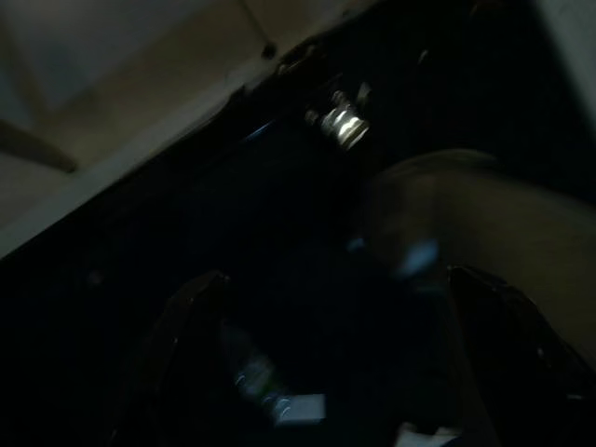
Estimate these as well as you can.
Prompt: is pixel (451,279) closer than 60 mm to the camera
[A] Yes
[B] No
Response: B

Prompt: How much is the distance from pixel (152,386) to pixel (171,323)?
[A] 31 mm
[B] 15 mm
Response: B

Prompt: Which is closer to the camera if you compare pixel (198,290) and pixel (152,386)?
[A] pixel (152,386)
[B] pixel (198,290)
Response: A

